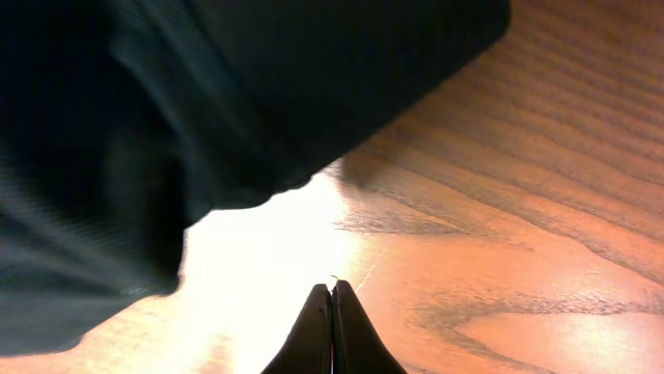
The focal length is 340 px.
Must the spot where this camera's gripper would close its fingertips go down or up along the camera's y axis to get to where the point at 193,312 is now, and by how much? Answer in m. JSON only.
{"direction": "down", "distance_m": 0.021}

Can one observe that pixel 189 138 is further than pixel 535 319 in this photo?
No

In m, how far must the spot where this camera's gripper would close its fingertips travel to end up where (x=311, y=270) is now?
0.04

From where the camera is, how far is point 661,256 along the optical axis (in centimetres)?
12.4

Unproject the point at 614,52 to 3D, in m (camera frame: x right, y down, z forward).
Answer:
(0.080, -0.037, 0.093)

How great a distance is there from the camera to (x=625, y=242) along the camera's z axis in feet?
0.40

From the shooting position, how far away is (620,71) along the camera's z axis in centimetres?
9.6

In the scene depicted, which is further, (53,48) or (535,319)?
(535,319)

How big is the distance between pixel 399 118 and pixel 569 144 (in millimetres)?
55

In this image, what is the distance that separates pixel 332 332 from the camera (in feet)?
0.24

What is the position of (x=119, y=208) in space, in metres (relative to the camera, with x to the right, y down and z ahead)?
(-0.067, 0.007, 0.107)

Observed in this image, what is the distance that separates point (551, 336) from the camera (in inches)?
5.75

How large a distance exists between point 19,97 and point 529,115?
149 millimetres

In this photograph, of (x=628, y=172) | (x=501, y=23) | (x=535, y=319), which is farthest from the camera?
(x=535, y=319)

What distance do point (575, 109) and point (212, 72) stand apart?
109 millimetres

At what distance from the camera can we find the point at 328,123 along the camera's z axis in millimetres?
103

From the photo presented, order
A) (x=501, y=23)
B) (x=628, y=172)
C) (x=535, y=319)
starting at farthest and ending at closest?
(x=535, y=319)
(x=628, y=172)
(x=501, y=23)

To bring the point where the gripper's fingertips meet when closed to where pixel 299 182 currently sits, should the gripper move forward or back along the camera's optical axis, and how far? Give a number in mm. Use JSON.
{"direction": "forward", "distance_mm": 19}

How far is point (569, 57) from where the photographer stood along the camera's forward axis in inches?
3.72

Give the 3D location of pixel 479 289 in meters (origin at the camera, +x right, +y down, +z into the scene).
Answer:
(0.061, 0.042, 0.135)

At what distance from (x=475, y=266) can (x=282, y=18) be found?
11.0 centimetres

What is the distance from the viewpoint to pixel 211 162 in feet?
0.35

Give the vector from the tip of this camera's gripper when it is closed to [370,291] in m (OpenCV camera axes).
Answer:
(0.017, 0.008, 0.043)

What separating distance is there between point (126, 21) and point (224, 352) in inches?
5.57

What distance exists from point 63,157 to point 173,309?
0.260 ft

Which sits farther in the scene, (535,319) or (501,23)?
(535,319)

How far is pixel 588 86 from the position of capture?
3.86 inches
